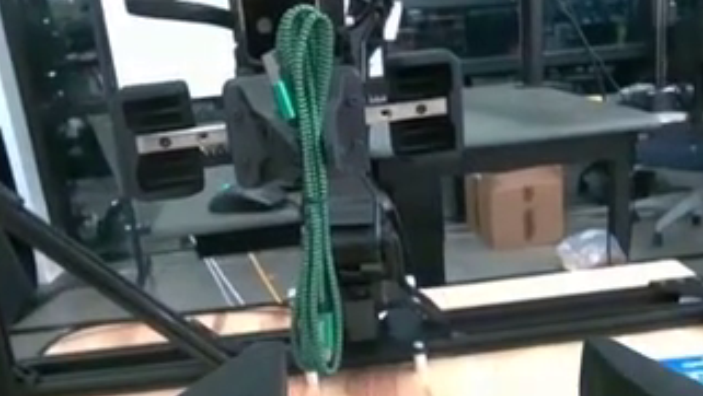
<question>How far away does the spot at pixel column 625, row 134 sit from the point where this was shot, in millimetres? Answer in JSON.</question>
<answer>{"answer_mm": 1047}</answer>
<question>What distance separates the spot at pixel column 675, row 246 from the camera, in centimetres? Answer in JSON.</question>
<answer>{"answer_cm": 315.1}</answer>
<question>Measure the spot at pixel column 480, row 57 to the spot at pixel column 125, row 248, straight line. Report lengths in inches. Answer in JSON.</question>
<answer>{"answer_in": 81.1}</answer>
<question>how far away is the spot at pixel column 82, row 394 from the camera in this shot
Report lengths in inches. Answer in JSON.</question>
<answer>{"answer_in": 26.6}</answer>
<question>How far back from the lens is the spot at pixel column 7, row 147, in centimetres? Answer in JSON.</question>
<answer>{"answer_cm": 347.9}</answer>
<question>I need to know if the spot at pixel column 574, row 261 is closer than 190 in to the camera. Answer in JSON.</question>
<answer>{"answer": true}</answer>
